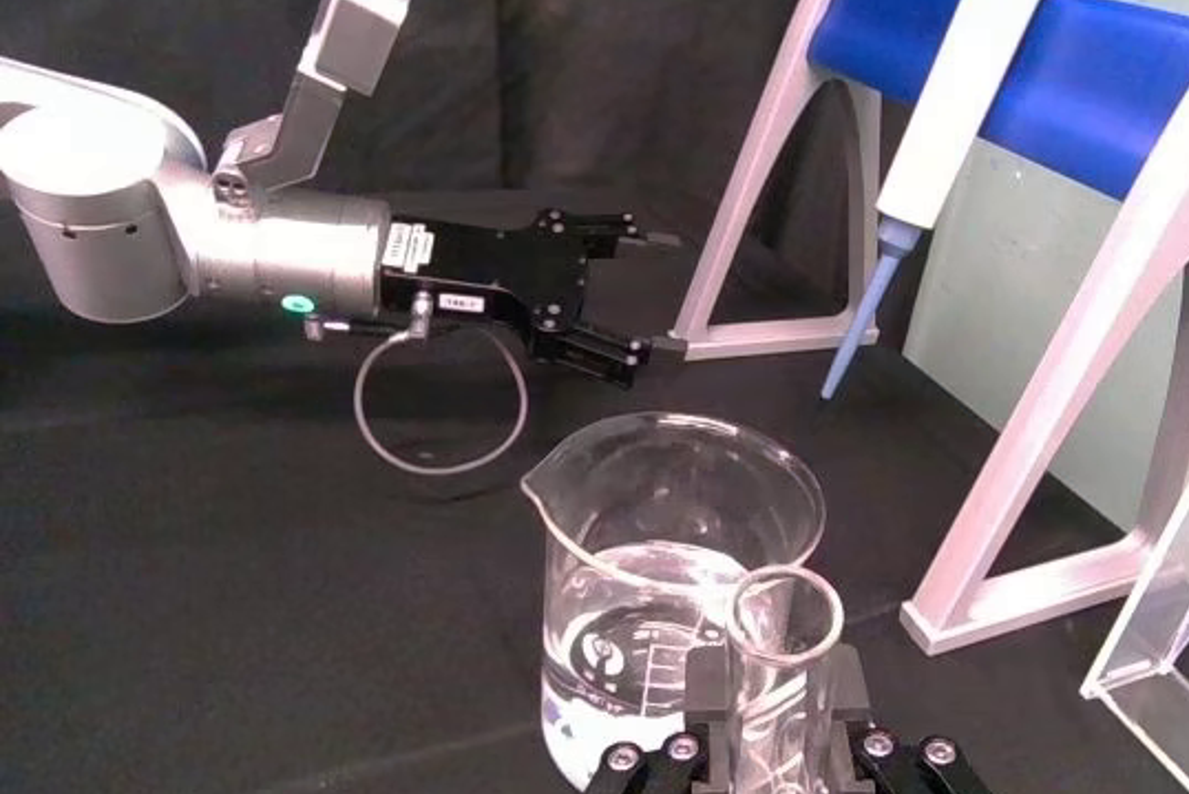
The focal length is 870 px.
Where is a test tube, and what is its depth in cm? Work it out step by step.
Location: (767, 697)
Edges: (732, 707), (832, 707)
Span in the image = 832 - 732 = 100 px
Real span ≈ 1.6 cm
Depth = focal length * real span / span in the image = 870 * 1.6 / 100 = 13.9 cm
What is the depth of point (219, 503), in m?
0.423
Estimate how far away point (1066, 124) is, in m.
0.361
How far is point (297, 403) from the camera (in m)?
0.500
